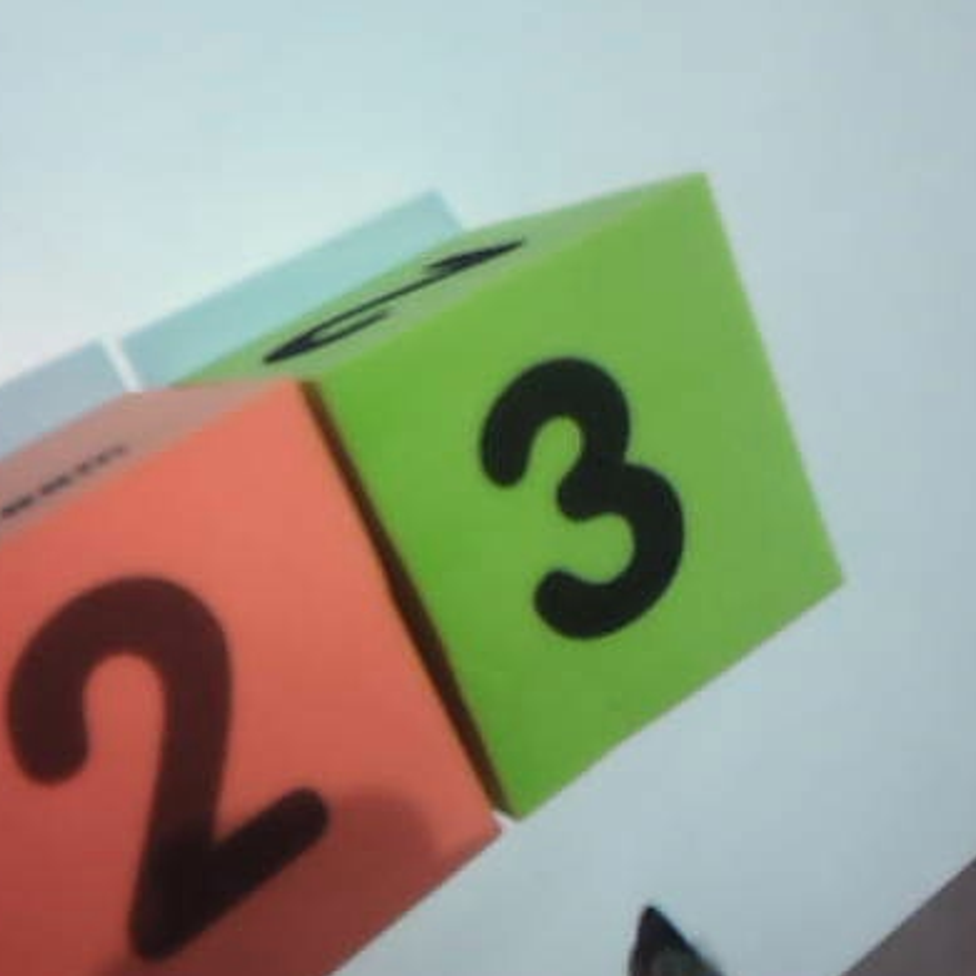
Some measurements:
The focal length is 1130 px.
Would lifting the orange block at column 103, row 705 straight up in the picture leave it on the right side of the image?
no
In a top-to-bottom list of what's in the photo, would the orange block at column 103, row 705 be placed after the green block at column 547, row 393?
yes
Is the list [the orange block at column 103, row 705, the green block at column 547, row 393] already sorted by image x from smallest to largest, with x growing rightward?
yes
If this image were a map with north pointing up, which of the orange block at column 103, row 705 or the green block at column 547, row 393 would lie further north?
the green block
